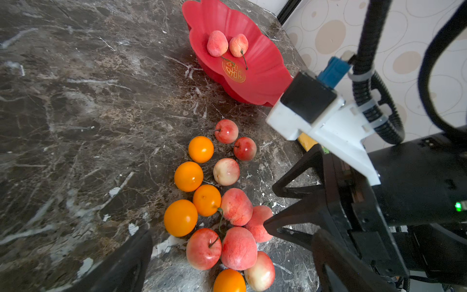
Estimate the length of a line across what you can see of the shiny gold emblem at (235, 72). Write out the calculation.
Real size ≈ 5.9 cm
Opposite edges: (222, 63), (245, 79)
Size in pixels = √((245 − 222)² + (79 − 63)²) = 28 px
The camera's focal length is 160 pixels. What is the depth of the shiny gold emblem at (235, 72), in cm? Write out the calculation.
Depth = focal length × real size ÷ size in pixels = 160 × 5.9 ÷ 28 = 33.7 cm
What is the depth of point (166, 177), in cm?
19.6
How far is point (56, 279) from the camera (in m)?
0.124
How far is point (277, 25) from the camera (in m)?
0.647
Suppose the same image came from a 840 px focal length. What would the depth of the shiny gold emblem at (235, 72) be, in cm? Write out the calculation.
Depth = focal length × real size ÷ size in pixels = 840 × 5.9 ÷ 28 = 177.0 cm
